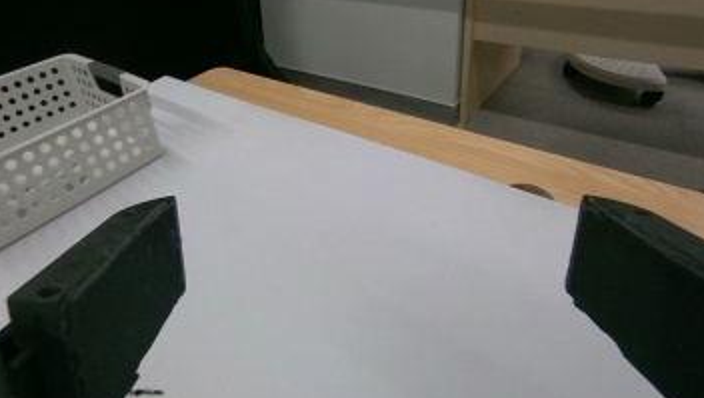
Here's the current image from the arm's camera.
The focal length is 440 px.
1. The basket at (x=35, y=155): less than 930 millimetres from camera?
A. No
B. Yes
B
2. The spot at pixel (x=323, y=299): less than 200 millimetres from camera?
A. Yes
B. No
B
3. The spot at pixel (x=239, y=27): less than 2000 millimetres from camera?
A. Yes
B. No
A
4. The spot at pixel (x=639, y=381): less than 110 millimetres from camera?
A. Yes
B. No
B
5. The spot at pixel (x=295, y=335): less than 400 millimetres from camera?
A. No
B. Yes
B
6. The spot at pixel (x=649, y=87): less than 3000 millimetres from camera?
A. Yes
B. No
A
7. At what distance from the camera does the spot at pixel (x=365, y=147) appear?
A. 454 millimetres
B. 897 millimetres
A
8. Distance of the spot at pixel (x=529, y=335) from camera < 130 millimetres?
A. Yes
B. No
B
